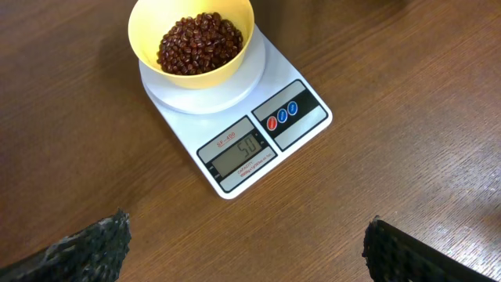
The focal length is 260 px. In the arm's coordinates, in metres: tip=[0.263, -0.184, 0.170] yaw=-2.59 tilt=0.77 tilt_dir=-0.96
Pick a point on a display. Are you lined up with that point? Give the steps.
Display: at (246, 147)
Where the gripper would land if lowered straight down: (258, 227)
Offset right in the picture ≈ -0.014 m
Offset up in the picture ≈ 0.081 m
Picture right, in the arm's axes = (cos(yaw), sin(yaw)) = (cos(-2.59), sin(-2.59)) = (-0.852, -0.524)
Picture up, in the arm's axes = (-sin(yaw), cos(yaw)) = (0.524, -0.852)
Move = offset right × picture right + offset up × picture up = -0.014 × (-0.852, -0.524) + 0.081 × (0.524, -0.852) = (0.054, -0.062) m
Goal = tip + move = (0.263, -0.184) + (0.054, -0.062) = (0.317, -0.246) m
Length of the move = √(0.054² + (-0.062)²) = 0.082 m
Lined up (within 0.02 m)? 0.082 ≥ 0.02, so no
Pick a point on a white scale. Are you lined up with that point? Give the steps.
White scale: at (244, 121)
Where the gripper would land if lowered straight down: (258, 227)
Offset right in the picture ≈ -0.015 m
Offset up in the picture ≈ 0.109 m
Picture right, in the arm's axes = (cos(yaw), sin(yaw)) = (cos(-2.59), sin(-2.59)) = (-0.852, -0.524)
Picture up, in the arm's axes = (-sin(yaw), cos(yaw)) = (0.524, -0.852)
Move = offset right × picture right + offset up × picture up = -0.015 × (-0.852, -0.524) + 0.109 × (0.524, -0.852) = (0.070, -0.085) m
Goal = tip + move = (0.263, -0.184) + (0.070, -0.085) = (0.333, -0.269) m
Length of the move = √(0.070² + (-0.085)²) = 0.110 m
Lined up (within 0.02 m)? 0.110 ≥ 0.02, so no
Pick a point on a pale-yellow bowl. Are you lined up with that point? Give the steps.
Pale-yellow bowl: at (155, 15)
Where the gripper would land if lowered straight down: (258, 227)
Offset right in the picture ≈ -0.108 m
Offset up in the picture ≈ 0.211 m
Picture right, in the arm's axes = (cos(yaw), sin(yaw)) = (cos(-2.59), sin(-2.59)) = (-0.852, -0.524)
Picture up, in the arm's axes = (-sin(yaw), cos(yaw)) = (0.524, -0.852)
Move = offset right × picture right + offset up × picture up = -0.108 × (-0.852, -0.524) + 0.211 × (0.524, -0.852) = (0.203, -0.123) m
Goal = tip + move = (0.263, -0.184) + (0.203, -0.123) = (0.466, -0.307) m
Length of the move = √(0.203² + (-0.123)²) = 0.237 m
Lined up (within 0.02 m)? 0.237 ≥ 0.02, so no
